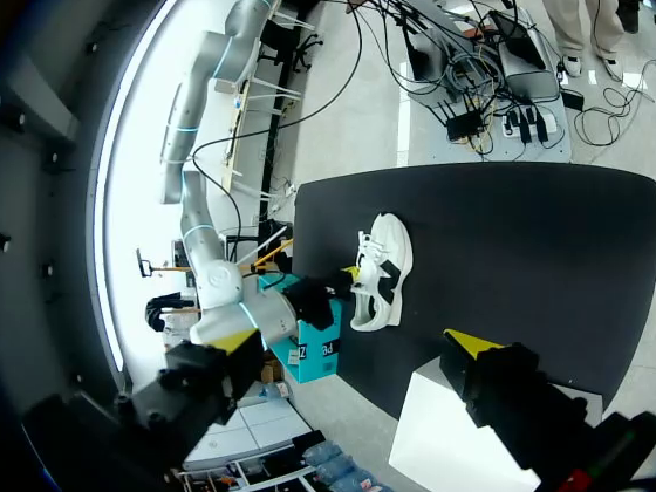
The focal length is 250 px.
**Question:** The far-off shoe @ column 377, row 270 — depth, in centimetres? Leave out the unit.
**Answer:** 54.1

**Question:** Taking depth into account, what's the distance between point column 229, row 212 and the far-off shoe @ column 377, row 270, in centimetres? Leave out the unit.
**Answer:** 321.6

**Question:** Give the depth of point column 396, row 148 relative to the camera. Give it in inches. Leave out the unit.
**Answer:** 61.4

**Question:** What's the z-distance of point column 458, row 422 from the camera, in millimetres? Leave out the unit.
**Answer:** 289

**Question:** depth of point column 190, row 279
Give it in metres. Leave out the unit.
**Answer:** 2.841

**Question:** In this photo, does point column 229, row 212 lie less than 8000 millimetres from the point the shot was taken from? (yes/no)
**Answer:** yes

